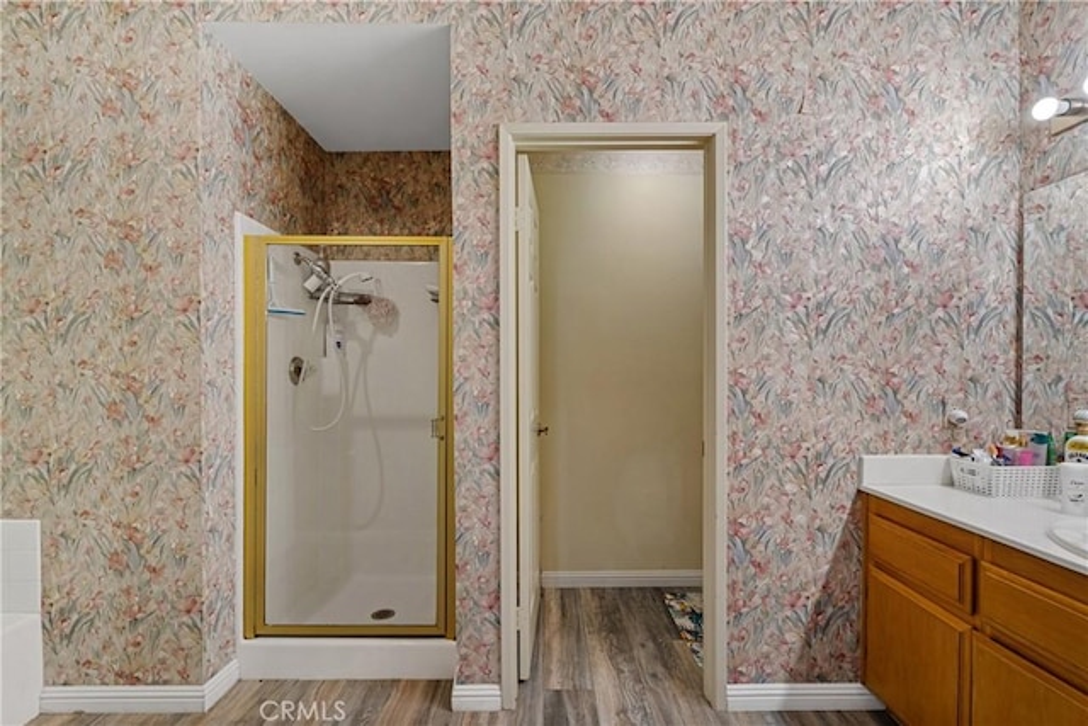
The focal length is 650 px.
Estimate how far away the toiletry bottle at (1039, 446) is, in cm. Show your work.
Edges: (1041, 431), (1039, 465)
Actual size ≈ 10.9 cm
Apparent size = sqrt((1041 - 1039)^2 + (465 - 431)^2) = 34 px
Distance = focal length * actual size / apparent size = 650 * 10.9 / 34 = 208.4 cm
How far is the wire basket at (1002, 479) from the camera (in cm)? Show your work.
Edges: (949, 473), (1057, 485)
Actual size ≈ 34.0 cm
Apparent size = sqrt((1057 - 949)^2 + (485 - 473)^2) = 109 px
Distance = focal length * actual size / apparent size = 650 * 34.0 / 109 = 202.8 cm
